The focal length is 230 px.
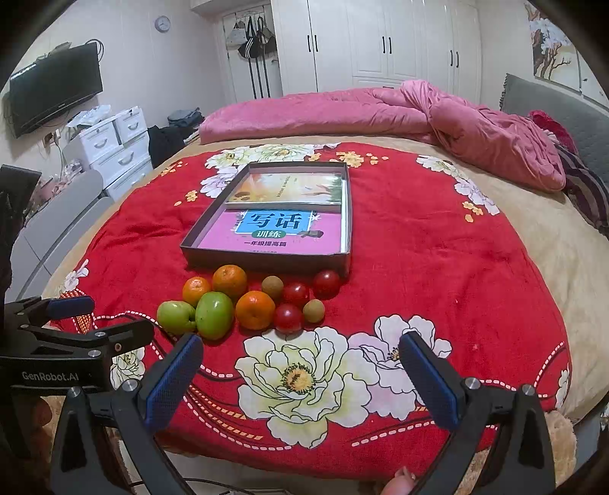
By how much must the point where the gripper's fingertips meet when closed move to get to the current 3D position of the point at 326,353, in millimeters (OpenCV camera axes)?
(22, 46, 81)

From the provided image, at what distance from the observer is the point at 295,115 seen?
743 millimetres

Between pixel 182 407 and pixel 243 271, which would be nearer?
pixel 182 407

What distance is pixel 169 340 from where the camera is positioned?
0.758 ft

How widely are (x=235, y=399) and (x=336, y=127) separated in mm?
841

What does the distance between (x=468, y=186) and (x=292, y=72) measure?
2.628 m

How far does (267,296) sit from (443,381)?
0.650 ft

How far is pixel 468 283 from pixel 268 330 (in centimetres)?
25.0

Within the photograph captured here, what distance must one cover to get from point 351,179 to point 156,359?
0.458 metres

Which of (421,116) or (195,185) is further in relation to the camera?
(421,116)

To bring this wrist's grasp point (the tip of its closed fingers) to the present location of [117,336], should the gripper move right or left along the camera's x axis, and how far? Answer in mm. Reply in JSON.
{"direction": "left", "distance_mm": 108}

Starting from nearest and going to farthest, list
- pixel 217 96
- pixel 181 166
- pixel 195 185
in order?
pixel 195 185 → pixel 181 166 → pixel 217 96

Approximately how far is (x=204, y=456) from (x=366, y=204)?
0.432 meters

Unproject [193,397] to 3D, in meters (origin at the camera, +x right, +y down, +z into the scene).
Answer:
(-0.111, 0.135, 0.194)

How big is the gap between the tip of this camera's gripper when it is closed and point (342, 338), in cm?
10.3

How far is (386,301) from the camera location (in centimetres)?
24.0

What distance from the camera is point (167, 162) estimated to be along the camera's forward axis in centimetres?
73.6

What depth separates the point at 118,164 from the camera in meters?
1.048

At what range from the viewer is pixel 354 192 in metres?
0.414

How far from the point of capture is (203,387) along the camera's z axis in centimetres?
20.0

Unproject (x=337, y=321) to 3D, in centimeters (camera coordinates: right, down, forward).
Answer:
(3.6, 5.6, 23.5)

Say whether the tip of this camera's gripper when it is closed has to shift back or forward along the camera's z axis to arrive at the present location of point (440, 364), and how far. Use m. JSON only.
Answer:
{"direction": "back", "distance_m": 0.053}

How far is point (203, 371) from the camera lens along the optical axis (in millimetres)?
210

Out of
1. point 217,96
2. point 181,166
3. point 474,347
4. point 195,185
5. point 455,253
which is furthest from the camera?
point 217,96

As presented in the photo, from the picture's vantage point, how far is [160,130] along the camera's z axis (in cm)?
132.9

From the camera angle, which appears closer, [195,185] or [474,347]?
[474,347]

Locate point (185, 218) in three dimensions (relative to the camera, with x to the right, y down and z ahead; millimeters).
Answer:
(-221, -92, 401)
